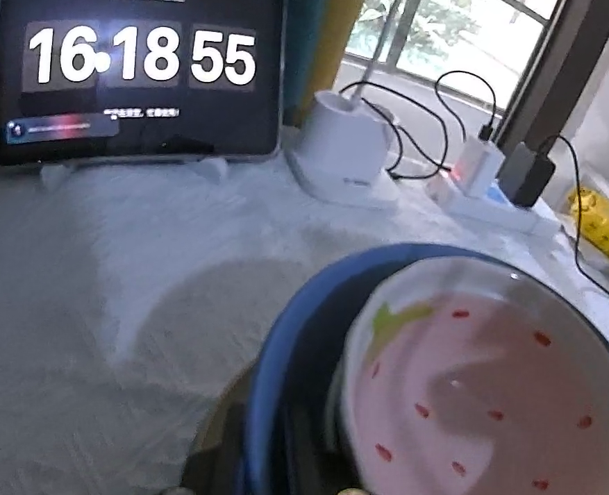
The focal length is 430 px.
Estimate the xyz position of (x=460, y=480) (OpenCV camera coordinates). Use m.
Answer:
(0.062, 0.086, 0.137)

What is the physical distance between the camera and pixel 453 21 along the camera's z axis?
182.0cm

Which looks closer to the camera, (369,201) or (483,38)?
(369,201)

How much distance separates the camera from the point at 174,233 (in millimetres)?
282

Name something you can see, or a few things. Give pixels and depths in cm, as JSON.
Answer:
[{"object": "blue bowl", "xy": [270, 364], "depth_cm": 10.7}, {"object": "tablet clock", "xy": [138, 66], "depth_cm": 29.8}]

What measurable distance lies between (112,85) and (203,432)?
0.26 meters

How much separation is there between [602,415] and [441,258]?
0.299ft

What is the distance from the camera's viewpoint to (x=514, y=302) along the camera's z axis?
15.2 cm

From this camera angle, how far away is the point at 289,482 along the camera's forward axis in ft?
0.29

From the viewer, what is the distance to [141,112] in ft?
1.01

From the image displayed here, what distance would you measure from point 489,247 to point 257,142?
25.2 centimetres

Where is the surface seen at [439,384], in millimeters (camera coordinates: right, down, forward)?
(55, 53, 157)

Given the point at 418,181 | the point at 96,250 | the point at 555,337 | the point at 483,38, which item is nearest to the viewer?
the point at 555,337

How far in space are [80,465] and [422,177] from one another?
0.43 m

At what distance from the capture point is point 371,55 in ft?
6.26

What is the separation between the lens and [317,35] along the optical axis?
0.38 metres

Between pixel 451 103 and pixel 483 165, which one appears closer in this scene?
pixel 483 165

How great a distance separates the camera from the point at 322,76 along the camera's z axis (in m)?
0.42
